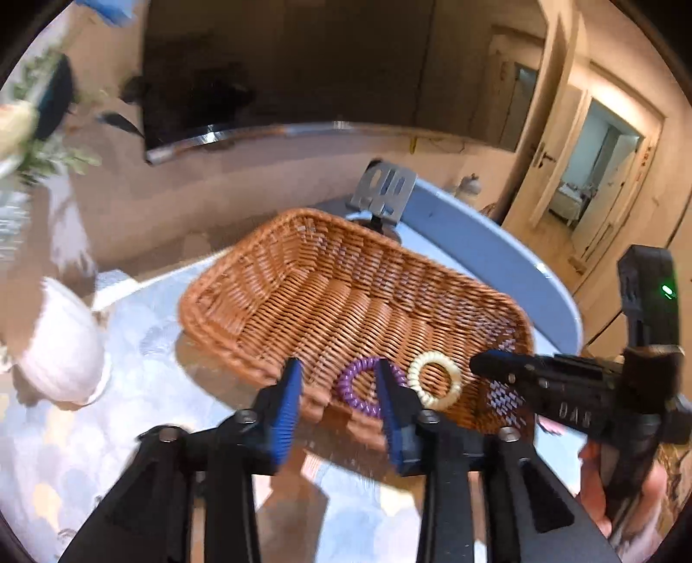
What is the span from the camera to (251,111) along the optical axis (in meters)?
0.164

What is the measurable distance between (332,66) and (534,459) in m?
0.287

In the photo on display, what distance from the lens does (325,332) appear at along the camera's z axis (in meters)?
0.238

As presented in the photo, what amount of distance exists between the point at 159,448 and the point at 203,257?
26.5 centimetres

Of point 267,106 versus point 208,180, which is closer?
point 267,106

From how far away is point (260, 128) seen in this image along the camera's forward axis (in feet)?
0.591

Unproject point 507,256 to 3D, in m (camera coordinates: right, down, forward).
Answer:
(0.237, -0.056, 0.322)

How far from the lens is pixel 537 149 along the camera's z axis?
0.985m

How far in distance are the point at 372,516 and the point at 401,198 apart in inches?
13.49

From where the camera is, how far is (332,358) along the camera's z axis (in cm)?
22.0

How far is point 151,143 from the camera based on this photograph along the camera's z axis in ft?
0.419

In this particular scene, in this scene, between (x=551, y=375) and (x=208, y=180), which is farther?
(x=208, y=180)

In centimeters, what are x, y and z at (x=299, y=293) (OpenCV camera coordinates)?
(-4.2, -0.2, 26.7)

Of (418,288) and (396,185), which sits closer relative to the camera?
(418,288)

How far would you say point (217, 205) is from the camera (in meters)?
0.307

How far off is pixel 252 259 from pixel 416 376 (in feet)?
0.575

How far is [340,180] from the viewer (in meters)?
0.430
